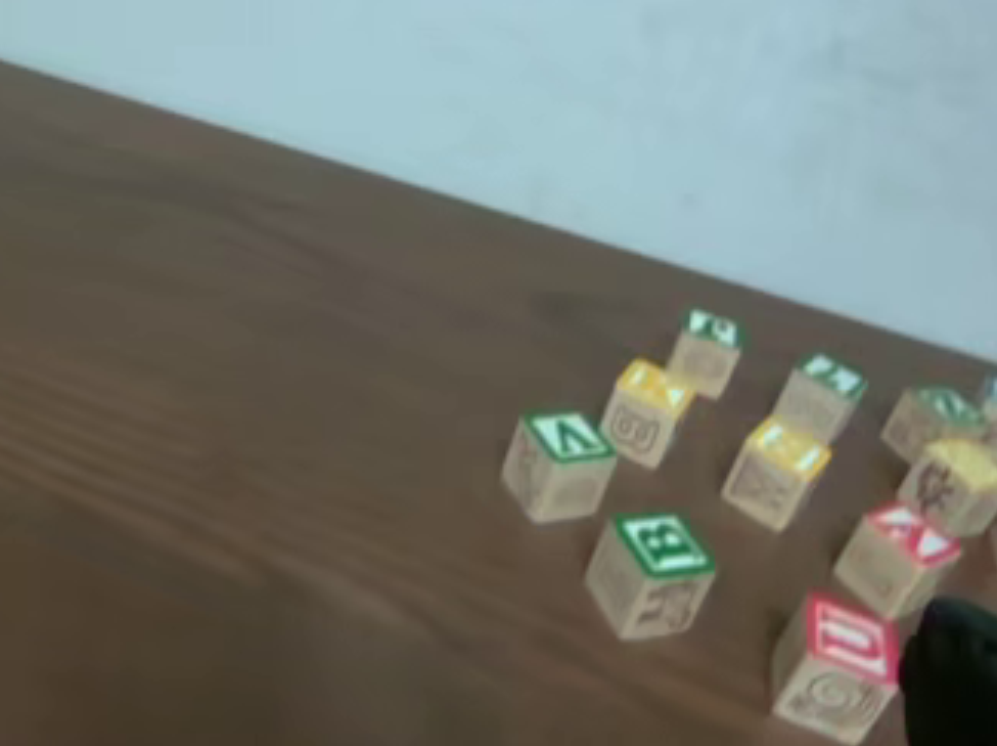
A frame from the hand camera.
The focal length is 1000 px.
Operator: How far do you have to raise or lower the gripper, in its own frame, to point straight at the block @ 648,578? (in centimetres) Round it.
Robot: down 15
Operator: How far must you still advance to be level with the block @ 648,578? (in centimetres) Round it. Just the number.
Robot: 18
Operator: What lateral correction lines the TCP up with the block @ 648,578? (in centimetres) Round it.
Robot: right 7
